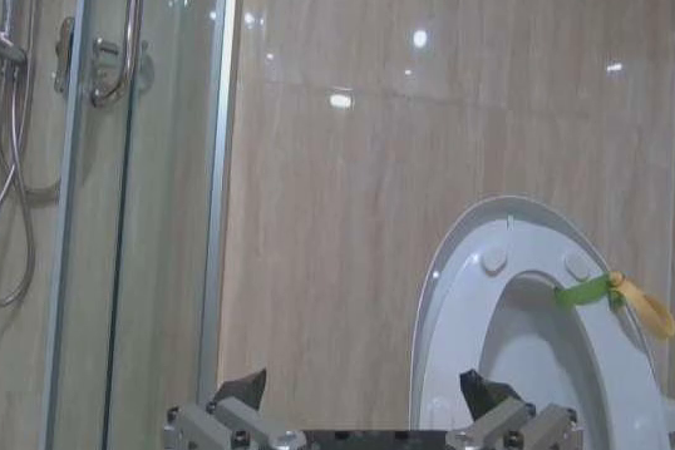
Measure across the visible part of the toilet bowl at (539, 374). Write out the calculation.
Real size ≈ 35.9 cm
Edges: (412, 374), (653, 374)
Size in the image = 653 - 412 = 241 px
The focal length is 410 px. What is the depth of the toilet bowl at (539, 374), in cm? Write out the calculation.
Depth = focal length * real size / size in the image = 410 * 35.9 / 241 = 61.1 cm
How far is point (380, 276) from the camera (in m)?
0.95
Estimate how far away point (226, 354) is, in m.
0.95
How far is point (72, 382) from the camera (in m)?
0.53
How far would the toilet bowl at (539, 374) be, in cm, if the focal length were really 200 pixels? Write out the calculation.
Depth = focal length * real size / size in the image = 200 * 35.9 / 241 = 29.8 cm
